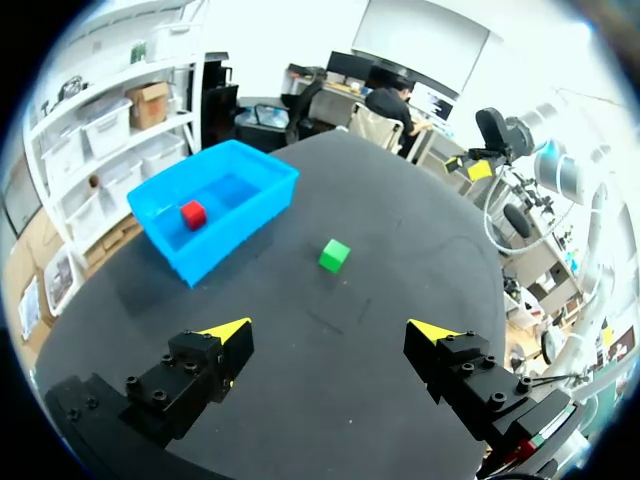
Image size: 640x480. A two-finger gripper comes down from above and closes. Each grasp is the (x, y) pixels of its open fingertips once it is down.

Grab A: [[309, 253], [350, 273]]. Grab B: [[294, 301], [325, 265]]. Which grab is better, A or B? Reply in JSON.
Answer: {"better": "A", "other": "finger_hits_object"}

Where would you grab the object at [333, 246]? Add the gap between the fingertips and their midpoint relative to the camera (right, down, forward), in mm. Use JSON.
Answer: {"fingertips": [[317, 250], [348, 268]], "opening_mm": 52, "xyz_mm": [5, 21, 304]}

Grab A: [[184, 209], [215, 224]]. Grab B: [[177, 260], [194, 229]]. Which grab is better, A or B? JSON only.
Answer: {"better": "A", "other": "finger_hits_object"}

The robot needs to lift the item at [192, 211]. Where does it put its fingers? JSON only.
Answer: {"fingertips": [[177, 213], [200, 237]]}

